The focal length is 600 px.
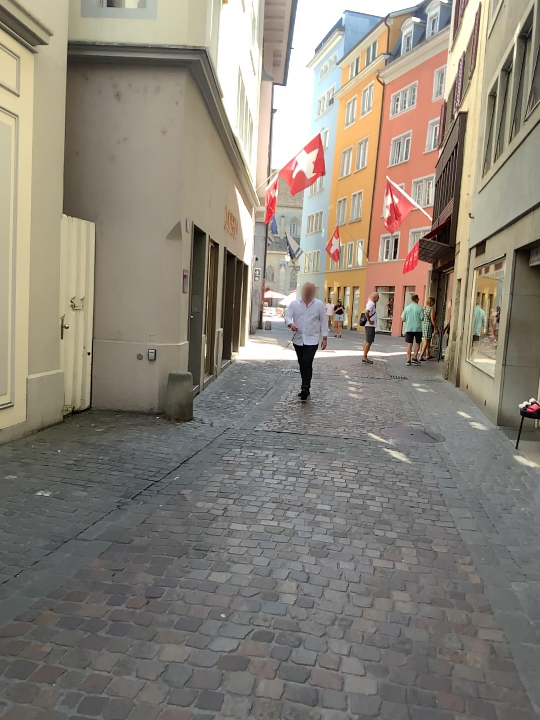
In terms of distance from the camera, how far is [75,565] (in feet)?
10.1

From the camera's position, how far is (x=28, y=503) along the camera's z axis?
3891 mm

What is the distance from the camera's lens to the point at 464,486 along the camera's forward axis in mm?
4891

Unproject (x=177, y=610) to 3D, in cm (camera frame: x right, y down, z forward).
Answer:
(-42, 112, 266)

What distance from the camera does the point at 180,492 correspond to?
429cm

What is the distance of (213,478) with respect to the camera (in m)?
4.66

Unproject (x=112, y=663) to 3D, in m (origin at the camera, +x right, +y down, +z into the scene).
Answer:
(-0.60, 1.15, 2.26)

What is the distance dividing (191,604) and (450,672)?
1133 mm

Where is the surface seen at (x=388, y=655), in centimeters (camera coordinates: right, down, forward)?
(47, 121, 243)

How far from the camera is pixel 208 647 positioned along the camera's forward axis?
2.39 meters

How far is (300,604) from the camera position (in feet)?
9.10

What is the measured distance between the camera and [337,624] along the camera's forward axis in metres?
2.63

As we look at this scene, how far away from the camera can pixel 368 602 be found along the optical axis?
2.86 m

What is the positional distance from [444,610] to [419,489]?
193 cm
